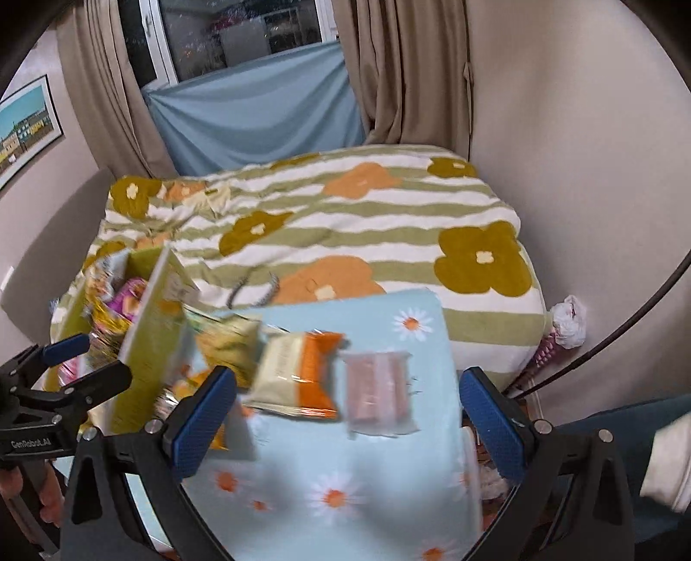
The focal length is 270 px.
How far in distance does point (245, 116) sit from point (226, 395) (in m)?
1.60

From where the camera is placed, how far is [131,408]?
220 millimetres

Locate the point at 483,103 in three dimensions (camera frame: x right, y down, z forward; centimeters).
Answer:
(62.6, -87.3, 85.5)

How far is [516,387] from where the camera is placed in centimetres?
84.3

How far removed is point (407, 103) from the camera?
0.99m

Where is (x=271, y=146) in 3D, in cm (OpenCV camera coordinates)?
(-44.5, -88.0, 135.4)

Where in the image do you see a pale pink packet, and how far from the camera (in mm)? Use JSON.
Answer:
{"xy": [378, 390], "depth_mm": 268}

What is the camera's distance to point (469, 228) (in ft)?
2.27

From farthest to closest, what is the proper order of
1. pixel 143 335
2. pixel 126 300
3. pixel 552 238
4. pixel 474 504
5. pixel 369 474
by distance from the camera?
pixel 552 238 → pixel 126 300 → pixel 143 335 → pixel 369 474 → pixel 474 504

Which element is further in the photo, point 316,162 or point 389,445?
point 316,162

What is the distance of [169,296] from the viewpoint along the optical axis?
0.33 m

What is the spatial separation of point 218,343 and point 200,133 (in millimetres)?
1557

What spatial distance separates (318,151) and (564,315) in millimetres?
1468

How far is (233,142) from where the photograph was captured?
129.0 cm

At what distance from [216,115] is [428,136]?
3.899 feet

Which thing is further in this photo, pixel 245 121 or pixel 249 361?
pixel 245 121

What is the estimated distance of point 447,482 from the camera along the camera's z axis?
0.21 meters

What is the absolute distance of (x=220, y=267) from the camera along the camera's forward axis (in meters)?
0.72

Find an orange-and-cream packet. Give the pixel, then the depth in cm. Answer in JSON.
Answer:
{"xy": [298, 373], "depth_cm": 26.8}
